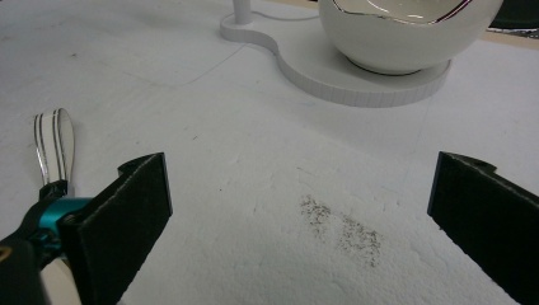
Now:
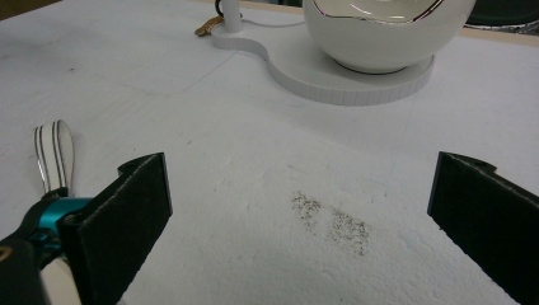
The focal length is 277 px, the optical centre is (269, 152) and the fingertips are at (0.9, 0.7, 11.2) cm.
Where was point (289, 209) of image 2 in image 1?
[297, 213]
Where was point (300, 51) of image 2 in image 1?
[312, 47]
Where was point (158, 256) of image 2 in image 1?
[160, 257]
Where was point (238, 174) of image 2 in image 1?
[245, 174]
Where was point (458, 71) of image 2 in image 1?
[474, 76]
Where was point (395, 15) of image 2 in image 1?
[415, 15]
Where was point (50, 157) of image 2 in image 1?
[50, 148]
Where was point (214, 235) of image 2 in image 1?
[219, 238]
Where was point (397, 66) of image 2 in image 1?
[412, 68]
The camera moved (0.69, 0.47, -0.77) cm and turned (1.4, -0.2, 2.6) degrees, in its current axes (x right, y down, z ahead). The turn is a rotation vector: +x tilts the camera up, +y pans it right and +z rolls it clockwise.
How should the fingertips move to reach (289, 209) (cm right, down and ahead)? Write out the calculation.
Match in image 1: (297, 213)
Lens distortion: small
Corrected for the turn = (297, 213) rotated by (-1.4, 0.2, -2.6) degrees = (301, 219)
Disparity in x = 301 - 289 = 12 px
Pixels from centre = 301 - 269 = 32 px
Depth = (focal length * move right - pixels from centre * move ahead) / disparity = (277 * 0.69 - 32 * (-0.77)) / 12 = (191.13 - (-24.64)) / 12 = 215.77 / 12 = 18.0 cm
Right of the camera = (x - centre x) * depth / focal length = (289 - 269) * 18.0 / 277 = 1.3 cm
Down from the camera = (y - centre y) * depth / focal length = (209 - 152) * 18.0 / 277 = 3.7 cm
Offset = (right, down, depth) - fingertips = (1.3, 3.7, 18.0) - (0.9, 0.7, 11.2) = (0.4, 3.0, 6.8) cm
Between the fingers? no
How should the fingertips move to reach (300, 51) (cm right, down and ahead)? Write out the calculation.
Match in image 1: (312, 47)
Lens distortion: small
Corrected for the turn = (312, 47) rotated by (-1.4, 0.2, -2.6) degrees = (308, 53)
Disparity in x = 308 - 300 = 8 px, too small to triangulate
Estimated depth ≈ 29.1 cm
Right of the camera = (x - centre x) * depth / focal length = (300 - 269) * 29.1 / 277 = 3.3 cm
Down from the camera = (y - centre y) * depth / focal length = (51 - 152) * 29.1 / 277 = -10.6 cm
Offset = (right, down, depth) - fingertips = (3.3, -10.6, 29.1) - (0.9, 0.7, 11.2) = (2.4, -11.3, 17.9) cm
Between the fingers? no
